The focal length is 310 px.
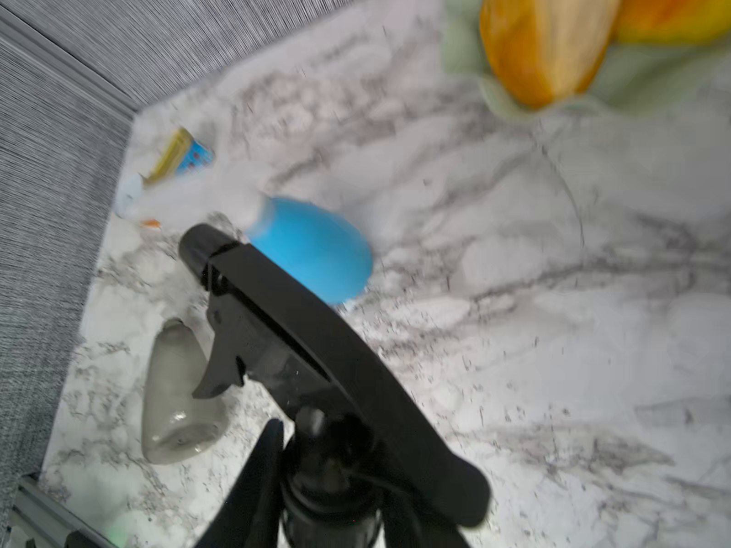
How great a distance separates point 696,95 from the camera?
25.1cm

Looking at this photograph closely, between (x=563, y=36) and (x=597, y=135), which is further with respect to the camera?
(x=597, y=135)

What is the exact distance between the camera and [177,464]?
1.197ft

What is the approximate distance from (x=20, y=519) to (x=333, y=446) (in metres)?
0.788

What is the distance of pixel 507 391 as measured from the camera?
0.834 feet

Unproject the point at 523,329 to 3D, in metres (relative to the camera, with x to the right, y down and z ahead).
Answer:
(0.123, 0.041, 0.260)

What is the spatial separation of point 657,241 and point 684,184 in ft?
0.140

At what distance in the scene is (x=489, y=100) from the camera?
0.249 metres

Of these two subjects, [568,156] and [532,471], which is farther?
[568,156]

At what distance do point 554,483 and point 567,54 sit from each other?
0.285 metres

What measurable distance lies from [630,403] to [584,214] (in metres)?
0.129

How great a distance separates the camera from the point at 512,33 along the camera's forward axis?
0.244 m

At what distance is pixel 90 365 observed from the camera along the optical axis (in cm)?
48.8

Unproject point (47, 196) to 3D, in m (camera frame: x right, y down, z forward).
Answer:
(-0.634, -0.144, 0.539)

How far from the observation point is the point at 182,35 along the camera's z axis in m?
0.509

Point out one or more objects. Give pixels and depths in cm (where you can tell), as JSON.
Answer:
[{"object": "black spray nozzle", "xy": [286, 328]}, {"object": "upright blue spray bottle", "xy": [315, 252], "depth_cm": 25.1}, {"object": "thin clear tube", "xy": [683, 413]}, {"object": "smoky grey spray bottle", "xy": [178, 394], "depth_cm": 31.1}]

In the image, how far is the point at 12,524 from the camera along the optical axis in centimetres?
47.6

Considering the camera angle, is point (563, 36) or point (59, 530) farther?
point (59, 530)
